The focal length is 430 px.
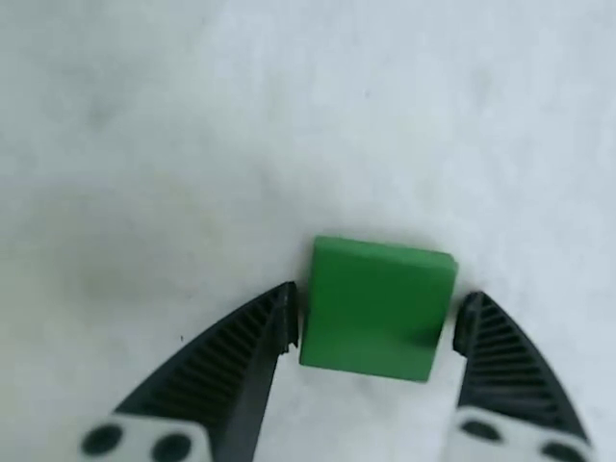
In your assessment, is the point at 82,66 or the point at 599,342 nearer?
the point at 82,66

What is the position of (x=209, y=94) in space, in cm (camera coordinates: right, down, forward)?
(-2.6, -3.3, 10.4)

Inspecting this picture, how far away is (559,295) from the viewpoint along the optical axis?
0.395 feet

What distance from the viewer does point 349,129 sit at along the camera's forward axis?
0.105 meters

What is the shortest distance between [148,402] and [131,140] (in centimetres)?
6.4

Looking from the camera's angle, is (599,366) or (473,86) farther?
(599,366)

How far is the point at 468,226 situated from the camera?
0.377 ft

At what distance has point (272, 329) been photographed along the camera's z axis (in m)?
0.111

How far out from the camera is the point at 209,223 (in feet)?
0.386

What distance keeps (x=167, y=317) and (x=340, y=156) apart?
2.67 inches

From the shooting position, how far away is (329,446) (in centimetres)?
13.9

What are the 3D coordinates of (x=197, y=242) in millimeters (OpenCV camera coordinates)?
(-33, 3, 120)

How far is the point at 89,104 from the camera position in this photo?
10.6 centimetres

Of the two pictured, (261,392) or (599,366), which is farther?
(599,366)

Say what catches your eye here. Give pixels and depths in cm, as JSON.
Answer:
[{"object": "green square", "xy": [377, 308], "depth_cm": 11.4}, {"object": "tabletop", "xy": [192, 115], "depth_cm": 10.7}]

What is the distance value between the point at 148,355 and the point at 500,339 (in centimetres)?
9.7

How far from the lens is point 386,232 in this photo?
11.6 centimetres

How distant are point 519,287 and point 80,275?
0.122m
